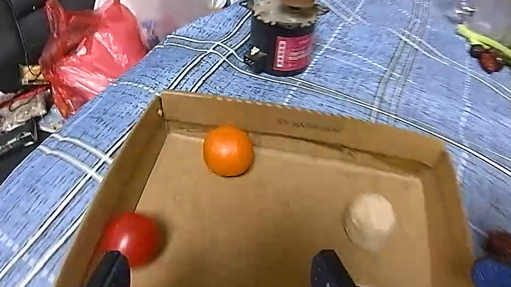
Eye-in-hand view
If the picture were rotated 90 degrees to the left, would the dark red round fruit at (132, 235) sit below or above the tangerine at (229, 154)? below
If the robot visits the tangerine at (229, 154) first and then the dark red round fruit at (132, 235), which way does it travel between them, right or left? left
